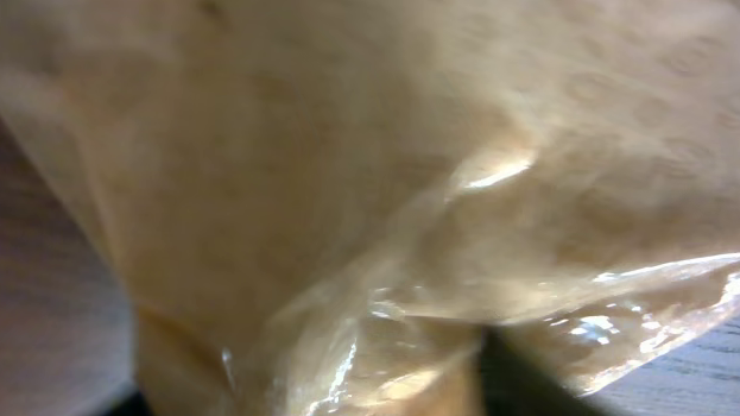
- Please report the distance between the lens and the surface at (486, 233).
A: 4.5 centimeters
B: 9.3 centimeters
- B
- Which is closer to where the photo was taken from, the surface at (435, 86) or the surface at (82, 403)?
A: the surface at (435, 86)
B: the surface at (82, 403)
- A
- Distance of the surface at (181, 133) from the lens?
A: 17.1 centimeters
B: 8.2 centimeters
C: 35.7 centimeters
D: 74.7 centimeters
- B
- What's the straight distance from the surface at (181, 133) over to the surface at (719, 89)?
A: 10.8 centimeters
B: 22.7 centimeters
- A
